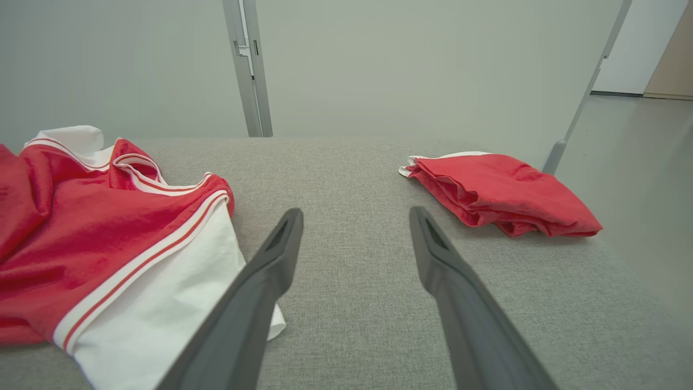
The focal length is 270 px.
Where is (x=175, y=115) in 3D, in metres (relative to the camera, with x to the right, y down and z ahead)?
(-0.498, -0.234, 0.773)

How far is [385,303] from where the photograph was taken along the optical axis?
212 millimetres

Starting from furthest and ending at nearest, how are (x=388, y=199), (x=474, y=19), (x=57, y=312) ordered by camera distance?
(x=474, y=19) → (x=388, y=199) → (x=57, y=312)

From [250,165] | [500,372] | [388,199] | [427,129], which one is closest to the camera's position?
[500,372]

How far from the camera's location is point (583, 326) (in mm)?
201

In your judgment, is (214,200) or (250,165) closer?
(214,200)

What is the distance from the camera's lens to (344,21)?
67.0 centimetres

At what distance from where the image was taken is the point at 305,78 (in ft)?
2.441

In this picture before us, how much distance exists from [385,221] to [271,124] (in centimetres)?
64.0

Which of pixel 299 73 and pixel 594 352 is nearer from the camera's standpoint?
pixel 594 352

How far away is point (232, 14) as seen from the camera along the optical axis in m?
0.651

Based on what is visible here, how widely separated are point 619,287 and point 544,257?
0.213ft

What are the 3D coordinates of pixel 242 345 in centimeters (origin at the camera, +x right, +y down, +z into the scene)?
(-2.3, 3.4, 6.0)

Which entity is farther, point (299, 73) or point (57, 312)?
point (299, 73)

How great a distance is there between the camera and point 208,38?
672 millimetres

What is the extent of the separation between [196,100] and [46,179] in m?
0.579

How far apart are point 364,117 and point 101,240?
2.300 feet

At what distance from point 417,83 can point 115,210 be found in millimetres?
745

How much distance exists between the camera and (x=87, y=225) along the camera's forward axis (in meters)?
0.221

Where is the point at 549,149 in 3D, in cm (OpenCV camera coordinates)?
(68.7, -15.1, 88.0)

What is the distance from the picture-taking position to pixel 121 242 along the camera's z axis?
0.754 ft

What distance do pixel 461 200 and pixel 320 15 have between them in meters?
0.627

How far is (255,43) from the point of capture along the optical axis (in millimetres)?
693
